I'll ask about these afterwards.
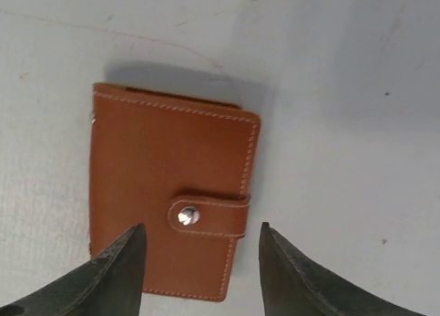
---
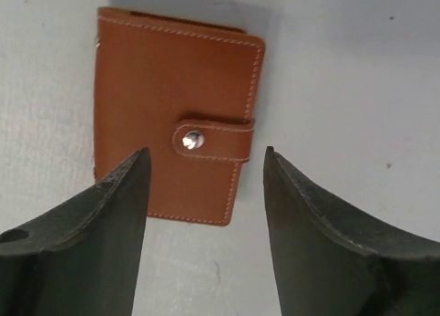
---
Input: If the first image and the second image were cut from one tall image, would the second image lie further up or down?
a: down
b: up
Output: a: down
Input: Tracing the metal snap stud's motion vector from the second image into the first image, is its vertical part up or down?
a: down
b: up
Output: a: down
